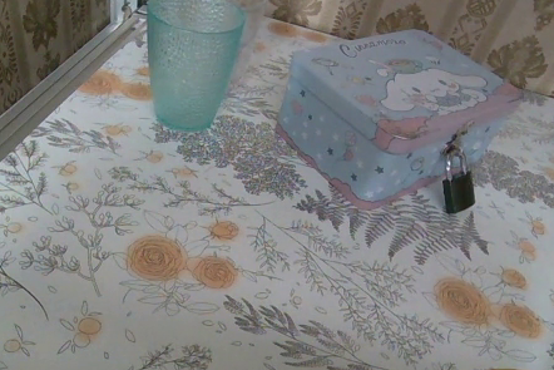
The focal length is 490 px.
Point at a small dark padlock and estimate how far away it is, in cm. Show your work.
Position in the image: (459, 186)
Endpoints: (453, 146), (461, 210)
Apparent span = √((461 - 453)² + (210 - 146)²) = 64 px
Actual span ≈ 5.4 cm
Depth = focal length · actual span / apparent span = 490 · 5.4 / 64 = 41.3 cm
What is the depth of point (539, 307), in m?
0.349
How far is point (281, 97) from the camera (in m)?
0.498
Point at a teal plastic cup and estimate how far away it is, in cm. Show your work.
Position in the image: (191, 69)
Endpoints: (149, 61), (235, 61)
Apparent span = 235 - 149 = 86 px
Actual span ≈ 6.7 cm
Depth = focal length · actual span / apparent span = 490 · 6.7 / 86 = 38.2 cm
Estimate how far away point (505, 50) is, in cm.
58.8
